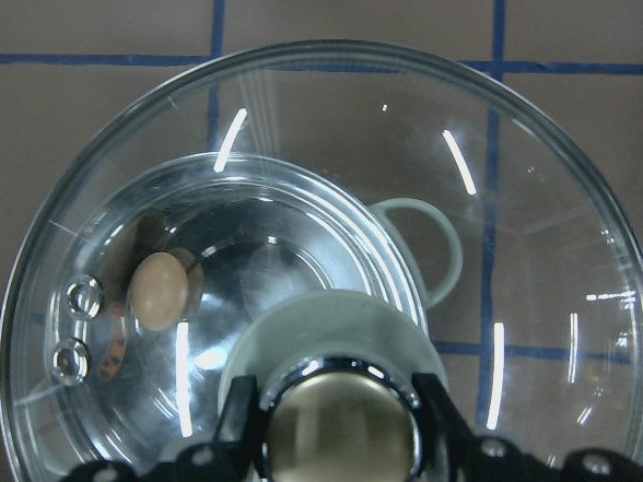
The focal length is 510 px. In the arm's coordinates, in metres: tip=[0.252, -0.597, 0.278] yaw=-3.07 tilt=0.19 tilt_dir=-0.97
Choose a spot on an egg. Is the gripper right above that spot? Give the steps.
Egg: at (163, 309)
Going straight down, the gripper lands at: (333, 406)
Gap right in the image ≈ -0.087 m
Gap up in the image ≈ 0.021 m
Image right, in the arm's axes = (cos(yaw), sin(yaw)) = (cos(-3.07), sin(-3.07)) = (-0.997, -0.072)
Image up, in the arm's axes = (-sin(yaw), cos(yaw)) = (0.072, -0.997)
Move = gap right × image right + gap up × image up = -0.087 × (-0.997, -0.072) + 0.021 × (0.072, -0.997) = (0.088, -0.015) m
Target = tip + move = (0.252, -0.597) + (0.088, -0.015) = (0.340, -0.612) m
Length of the move = √(0.088² + (-0.015)²) = 0.089 m
Lined up (within 0.02 m)? 0.089 ≥ 0.02, so no
